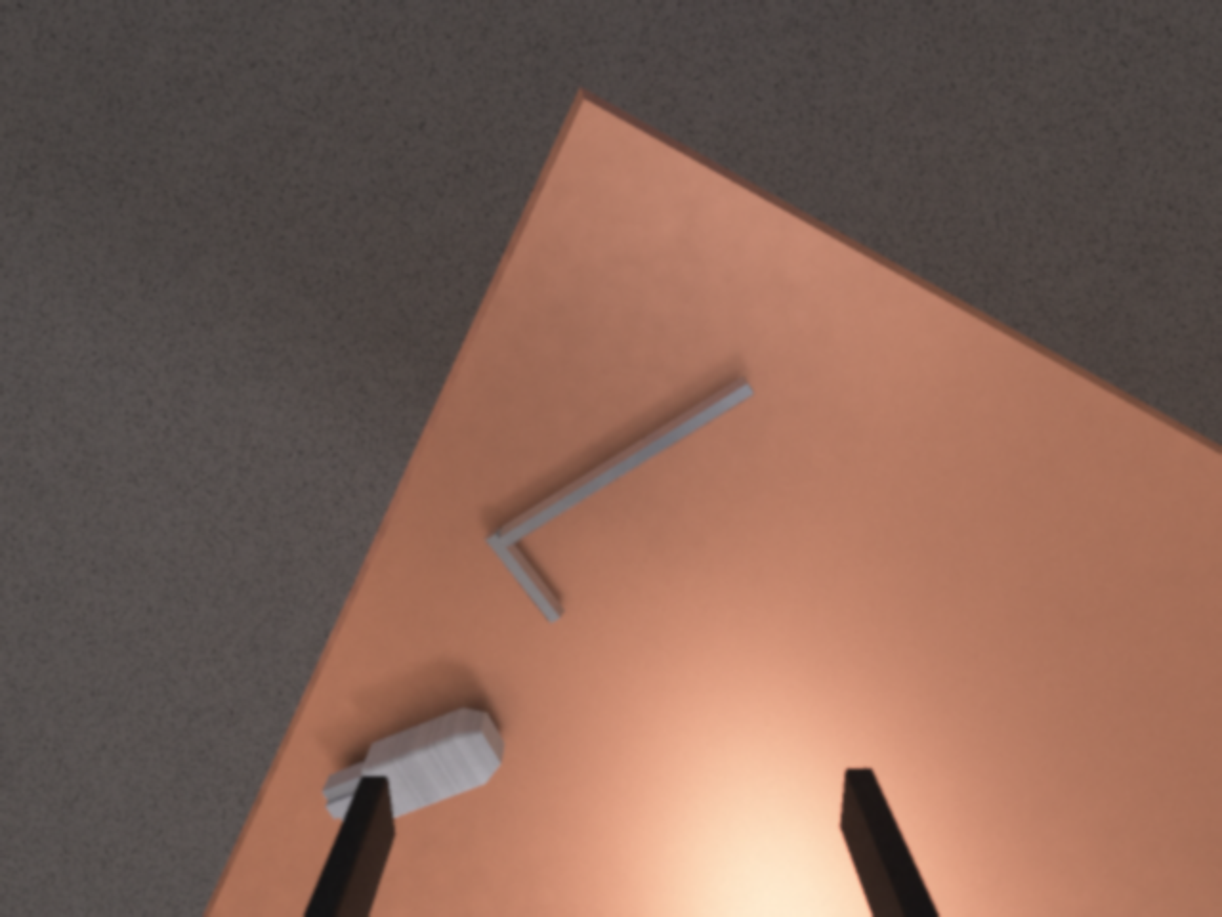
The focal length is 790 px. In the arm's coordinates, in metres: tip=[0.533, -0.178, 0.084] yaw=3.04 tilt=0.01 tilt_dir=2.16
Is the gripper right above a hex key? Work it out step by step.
Hex key: at (598, 482)
Going straight down, the gripper lands at: (611, 588)
Offset right in the picture ~ -0.002 m
Offset up in the picture ~ 0.032 m
Picture right, in the arm's axes = (cos(yaw), sin(yaw)) = (cos(3.04), sin(3.04)) = (-0.995, 0.101)
Picture up, in the arm's axes = (-sin(yaw), cos(yaw)) = (-0.101, -0.995)
Move = offset right * picture right + offset up * picture up = -0.002 * (-0.995, 0.101) + 0.032 * (-0.101, -0.995) = (-0.001, -0.032) m
New position = tip + move = (0.533, -0.178) + (-0.001, -0.032) = (0.532, -0.210) m
Distance to move = sqrt((-0.001)**2 + (-0.032)**2) = 0.032 m
Lined up (within 0.02 m)? 0.032 >= 0.02, so no
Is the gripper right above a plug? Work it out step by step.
Plug: at (424, 763)
Going straight down, the gripper lands at: (611, 588)
Offset right in the picture ~ -0.051 m
Offset up in the picture ~ -0.045 m
Picture right, in the arm's axes = (cos(yaw), sin(yaw)) = (cos(3.04), sin(3.04)) = (-0.995, 0.101)
Picture up, in the arm's axes = (-sin(yaw), cos(yaw)) = (-0.101, -0.995)
Move = offset right * picture right + offset up * picture up = -0.051 * (-0.995, 0.101) + (-0.045) * (-0.101, -0.995) = (0.055, 0.040) m
New position = tip + move = (0.533, -0.178) + (0.055, 0.040) = (0.588, -0.138) m
Distance to move = sqrt(0.055**2 + 0.040**2) = 0.068 m
Lined up (within 0.02 m)? 0.068 >= 0.02, so no
